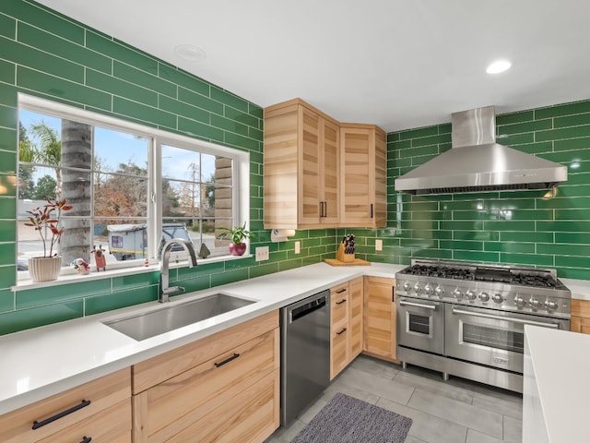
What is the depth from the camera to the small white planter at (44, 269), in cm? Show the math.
Edges: (28, 268), (60, 268)
Physical span parallel to the image plane ≈ 15.1 cm
Span in the image = 60 - 28 = 32 px
Focal length ≈ 300 px
Depth = focal length × physical span / span in the image = 300 × 15.1 / 32 = 141.6 cm
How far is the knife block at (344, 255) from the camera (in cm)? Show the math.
Edges: (342, 242), (342, 262)
Physical span parallel to the image plane ≈ 21.8 cm
Span in the image = 262 - 242 = 20 px
Depth = focal length × physical span / span in the image = 300 × 21.8 / 20 = 327.0 cm
